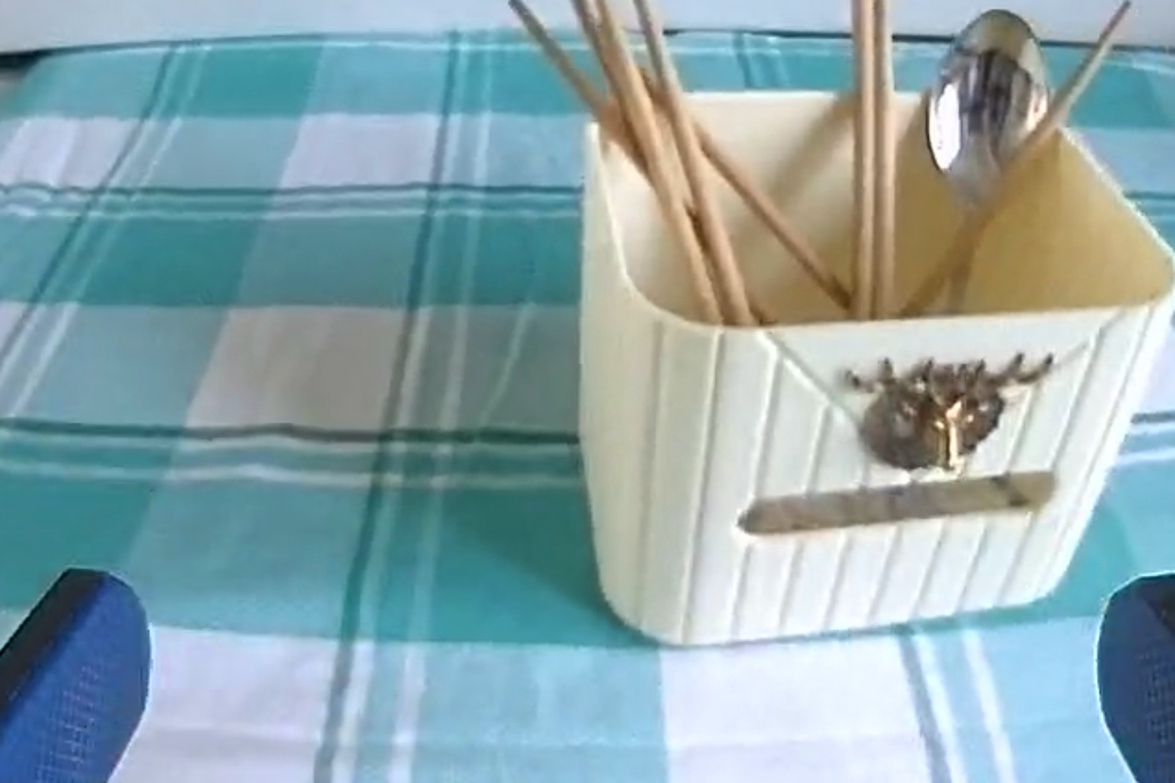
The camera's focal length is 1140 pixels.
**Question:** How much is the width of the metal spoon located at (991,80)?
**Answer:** 3.8 centimeters

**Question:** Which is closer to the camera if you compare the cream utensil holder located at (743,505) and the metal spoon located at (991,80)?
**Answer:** The cream utensil holder

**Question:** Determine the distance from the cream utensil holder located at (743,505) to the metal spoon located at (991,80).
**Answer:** 16.8 centimeters

